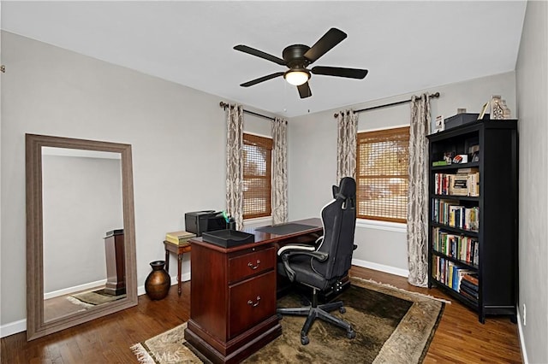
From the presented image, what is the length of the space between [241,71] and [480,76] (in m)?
2.94

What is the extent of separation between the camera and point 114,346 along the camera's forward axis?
218 centimetres

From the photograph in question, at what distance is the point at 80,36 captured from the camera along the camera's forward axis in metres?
2.41

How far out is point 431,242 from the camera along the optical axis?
3.42 m

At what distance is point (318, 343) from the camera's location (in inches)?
87.0

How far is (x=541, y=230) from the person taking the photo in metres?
1.50

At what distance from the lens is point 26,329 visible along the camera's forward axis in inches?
89.2

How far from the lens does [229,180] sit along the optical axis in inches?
162

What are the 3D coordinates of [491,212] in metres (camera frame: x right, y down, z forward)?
(2.19, 0.31, 2.65)

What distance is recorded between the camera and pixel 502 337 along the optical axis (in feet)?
7.60

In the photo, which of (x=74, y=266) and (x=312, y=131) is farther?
(x=312, y=131)

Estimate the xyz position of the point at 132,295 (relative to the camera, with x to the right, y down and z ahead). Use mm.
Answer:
(-1582, 1266, 2936)

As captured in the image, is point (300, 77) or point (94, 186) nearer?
point (300, 77)

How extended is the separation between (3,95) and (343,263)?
3.35 metres

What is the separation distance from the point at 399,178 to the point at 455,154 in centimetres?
79

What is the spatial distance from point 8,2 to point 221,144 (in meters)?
2.56

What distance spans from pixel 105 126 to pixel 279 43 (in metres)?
2.09

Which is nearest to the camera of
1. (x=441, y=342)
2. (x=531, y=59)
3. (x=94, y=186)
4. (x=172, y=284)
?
(x=531, y=59)

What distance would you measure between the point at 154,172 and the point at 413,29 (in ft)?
10.3

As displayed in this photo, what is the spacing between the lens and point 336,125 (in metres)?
4.62

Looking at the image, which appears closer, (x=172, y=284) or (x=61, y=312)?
(x=61, y=312)

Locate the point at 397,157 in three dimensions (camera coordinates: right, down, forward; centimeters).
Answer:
(188, -37, 399)

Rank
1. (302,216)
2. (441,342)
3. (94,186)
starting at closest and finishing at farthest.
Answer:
(441,342), (94,186), (302,216)
